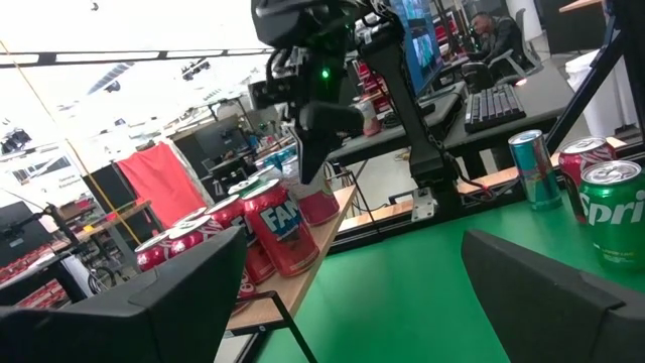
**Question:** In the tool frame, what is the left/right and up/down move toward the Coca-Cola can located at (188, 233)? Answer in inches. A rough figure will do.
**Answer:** Aligning the claw with the Coca-Cola can located at (188, 233) in the gripper's frame takes 7 inches to the left and 5 inches down.

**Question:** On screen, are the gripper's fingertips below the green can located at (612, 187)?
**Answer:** Yes.

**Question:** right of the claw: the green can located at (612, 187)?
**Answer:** Yes

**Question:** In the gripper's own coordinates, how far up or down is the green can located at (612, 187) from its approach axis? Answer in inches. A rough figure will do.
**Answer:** The gripper's vertical error to the green can located at (612, 187), expressed in its own frame, is 3 inches down.

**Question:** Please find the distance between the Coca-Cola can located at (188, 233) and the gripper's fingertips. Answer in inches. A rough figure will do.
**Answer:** From the fingertips, the distance to the Coca-Cola can located at (188, 233) comes to 13 inches.

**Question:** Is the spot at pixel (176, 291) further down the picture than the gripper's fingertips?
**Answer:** Yes.

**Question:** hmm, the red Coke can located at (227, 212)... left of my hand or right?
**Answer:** The red Coke can located at (227, 212) lies to the gripper's left.

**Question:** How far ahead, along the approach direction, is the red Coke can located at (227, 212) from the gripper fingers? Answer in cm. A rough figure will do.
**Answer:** The gripper's remaining advance to be level with the red Coke can located at (227, 212) is 30 centimeters.

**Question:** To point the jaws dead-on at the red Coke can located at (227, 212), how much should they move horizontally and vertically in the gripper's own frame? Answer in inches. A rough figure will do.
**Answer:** In the gripper's frame, pointing the fingers straight at the red Coke can located at (227, 212) calls for a shift of 6 inches to the left and 5 inches down.

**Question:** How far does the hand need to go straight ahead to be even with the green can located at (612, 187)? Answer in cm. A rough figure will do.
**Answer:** The approach depth from the fingertips to the green can located at (612, 187) is about 24 centimeters.

